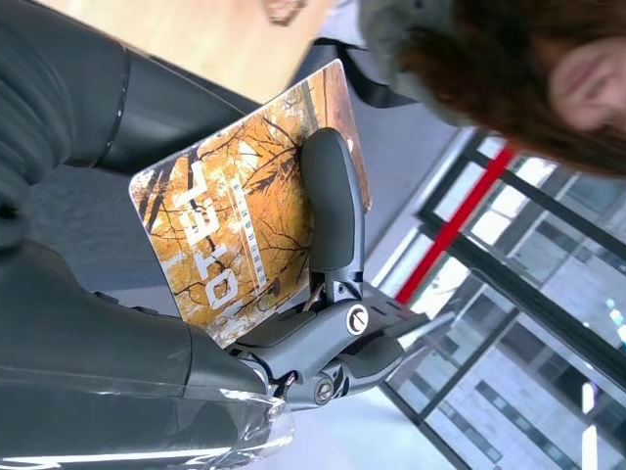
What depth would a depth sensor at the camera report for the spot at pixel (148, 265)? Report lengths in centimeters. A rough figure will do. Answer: 169
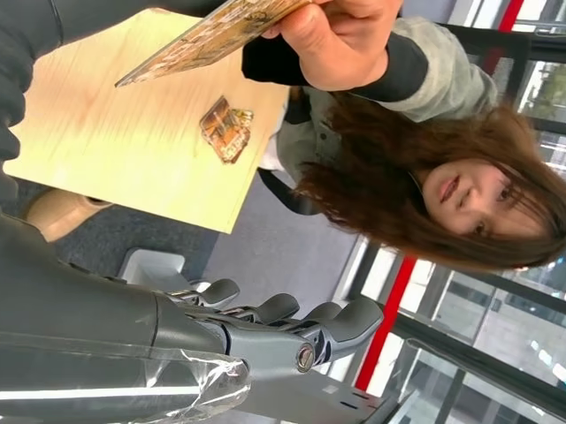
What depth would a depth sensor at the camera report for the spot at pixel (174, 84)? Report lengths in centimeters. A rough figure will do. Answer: 44
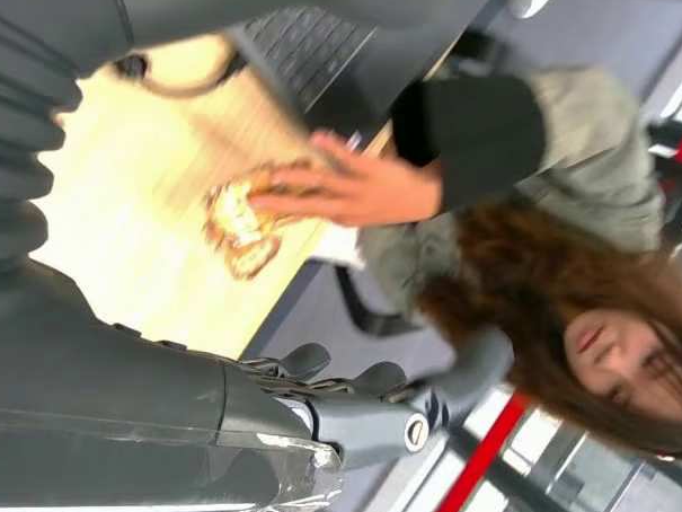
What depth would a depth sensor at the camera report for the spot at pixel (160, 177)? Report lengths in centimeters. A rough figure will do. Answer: 44
